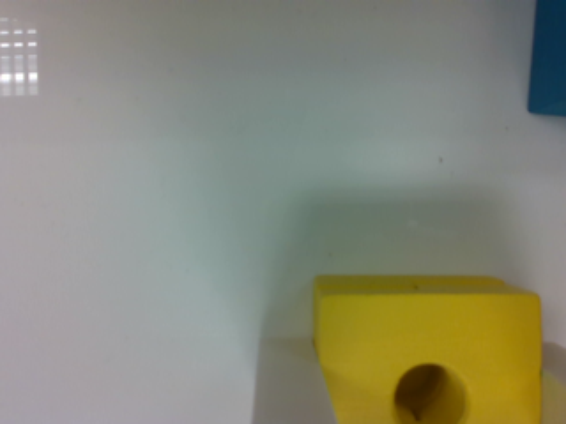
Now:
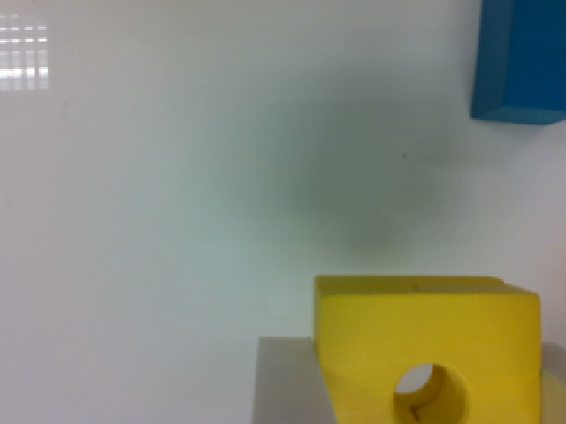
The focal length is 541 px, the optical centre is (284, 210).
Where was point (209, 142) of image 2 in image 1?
[184, 143]
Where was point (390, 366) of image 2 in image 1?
moved
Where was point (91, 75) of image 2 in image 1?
[25, 55]
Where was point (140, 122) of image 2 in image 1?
[91, 118]
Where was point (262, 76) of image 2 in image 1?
[254, 56]
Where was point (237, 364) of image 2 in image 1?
out of view
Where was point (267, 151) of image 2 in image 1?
[262, 155]
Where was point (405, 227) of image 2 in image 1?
[446, 255]
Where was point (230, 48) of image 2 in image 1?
[211, 18]
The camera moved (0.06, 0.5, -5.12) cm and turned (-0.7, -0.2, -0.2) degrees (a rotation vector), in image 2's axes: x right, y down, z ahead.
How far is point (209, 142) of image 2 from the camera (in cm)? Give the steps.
Match in image 1: (184, 143)
Lens distortion: small
Corrected for the turn = (184, 143) rotated by (0.7, 0.2, 0.2) degrees = (186, 136)
Parallax in x = 186 - 209 = -23 px
Pixels from centre = 186 - 284 = -98 px
Depth = (focal length · move right - pixels from centre · move ahead) / parallax = (541 · 0.06 - (-98) · (-5.12)) / (-23) = (32.46 - 501.76) / (-23) = -469.3 / (-23) = 20.4 cm
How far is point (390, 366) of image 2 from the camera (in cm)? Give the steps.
Match in image 1: it moved, so can't triangulate
Depth by eye ≈ 11.4 cm
